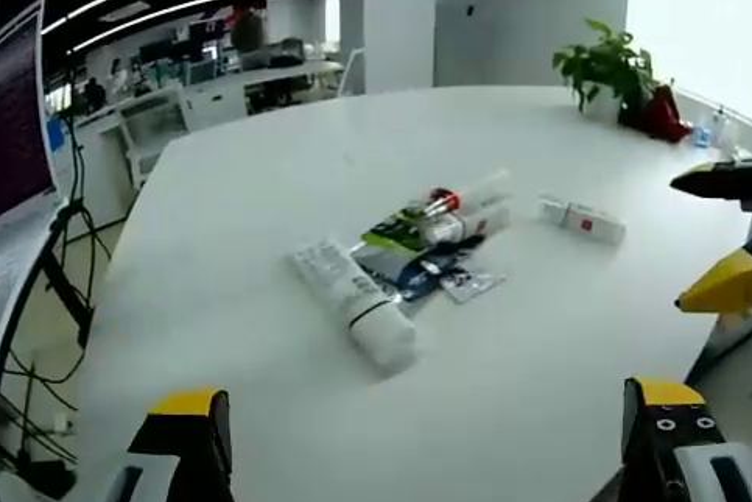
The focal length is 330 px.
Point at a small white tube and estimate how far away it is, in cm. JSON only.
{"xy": [383, 334], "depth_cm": 23.6}
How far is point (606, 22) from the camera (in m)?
1.918
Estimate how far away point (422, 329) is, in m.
0.272
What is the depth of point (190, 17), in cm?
304.3
